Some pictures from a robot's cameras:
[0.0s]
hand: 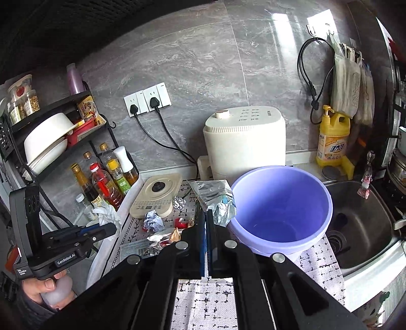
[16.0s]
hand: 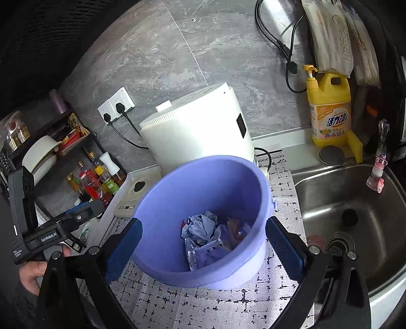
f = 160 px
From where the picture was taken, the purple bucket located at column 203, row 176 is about 0.270 m away.
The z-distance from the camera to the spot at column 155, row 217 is 0.246 m.
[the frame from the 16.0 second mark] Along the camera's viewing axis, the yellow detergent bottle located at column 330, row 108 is 0.277 m out.
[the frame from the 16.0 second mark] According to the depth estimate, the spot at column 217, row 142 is 0.257 m from the camera.
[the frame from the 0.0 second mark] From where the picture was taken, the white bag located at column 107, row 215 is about 0.185 m away.
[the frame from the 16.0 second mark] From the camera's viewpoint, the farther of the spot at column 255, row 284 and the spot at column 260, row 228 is the spot at column 255, row 284.
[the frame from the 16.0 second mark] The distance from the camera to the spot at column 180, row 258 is 0.251 m.
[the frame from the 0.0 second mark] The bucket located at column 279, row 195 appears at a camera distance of 0.339 m.
